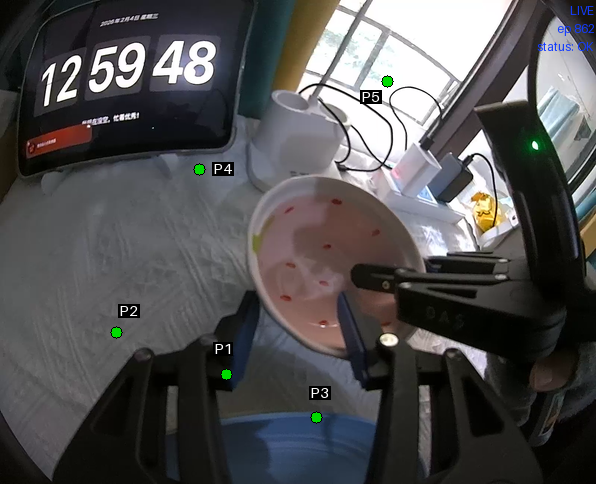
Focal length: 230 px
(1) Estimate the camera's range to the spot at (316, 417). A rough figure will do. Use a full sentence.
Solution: In camera coordinates, the spot at (316, 417) has a depth of 8 cm.
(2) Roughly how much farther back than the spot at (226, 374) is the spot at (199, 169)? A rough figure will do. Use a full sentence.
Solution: From the viewpoint, the spot at (199, 169) is farther than the spot at (226, 374) by approximately 13 cm.
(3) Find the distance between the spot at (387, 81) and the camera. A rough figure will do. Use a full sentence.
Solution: The depth of the spot at (387, 81) is 144 cm.
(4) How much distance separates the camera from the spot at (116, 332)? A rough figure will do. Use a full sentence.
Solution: The distance from the camera to the spot at (116, 332) is 10 cm.
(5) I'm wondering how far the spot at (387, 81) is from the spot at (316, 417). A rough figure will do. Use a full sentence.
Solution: A straight line from the spot at (316, 417) to the spot at (387, 81) would be 209 cm long.
